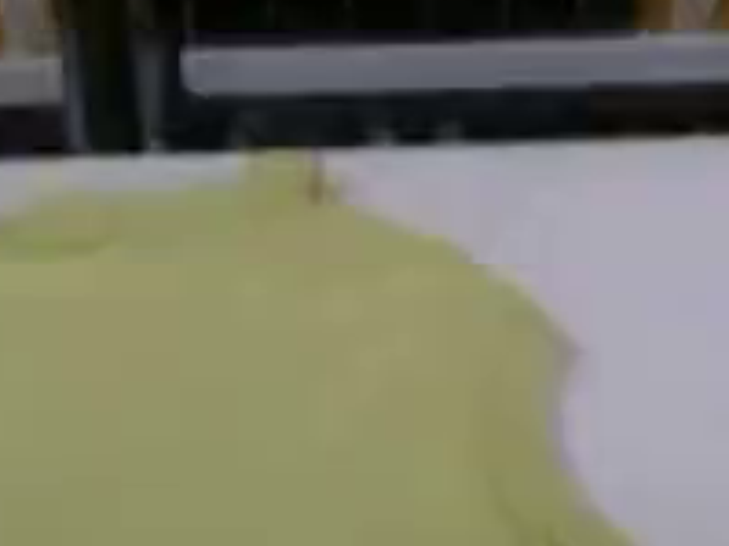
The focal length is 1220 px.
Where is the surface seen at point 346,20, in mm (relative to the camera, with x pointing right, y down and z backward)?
(-17, -231, -1172)

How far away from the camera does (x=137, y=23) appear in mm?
1055

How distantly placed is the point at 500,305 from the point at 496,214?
0.115 m

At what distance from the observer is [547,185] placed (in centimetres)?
63.7

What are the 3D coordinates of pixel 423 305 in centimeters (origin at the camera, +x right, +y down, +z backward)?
(2.4, 1.4, -49.7)

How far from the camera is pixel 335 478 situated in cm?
38.1

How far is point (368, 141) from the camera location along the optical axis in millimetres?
1332

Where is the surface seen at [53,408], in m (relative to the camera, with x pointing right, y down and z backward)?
(-0.110, 0.049, -0.429)

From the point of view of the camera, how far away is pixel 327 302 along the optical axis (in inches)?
19.86

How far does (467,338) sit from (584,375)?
48 mm

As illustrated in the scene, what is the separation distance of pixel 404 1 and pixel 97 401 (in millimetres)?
804

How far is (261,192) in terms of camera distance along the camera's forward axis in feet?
2.027

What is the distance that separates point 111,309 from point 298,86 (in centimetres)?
67.6

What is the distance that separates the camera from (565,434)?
1.347ft

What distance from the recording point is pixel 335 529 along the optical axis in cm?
35.6

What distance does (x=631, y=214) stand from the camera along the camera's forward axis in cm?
59.9
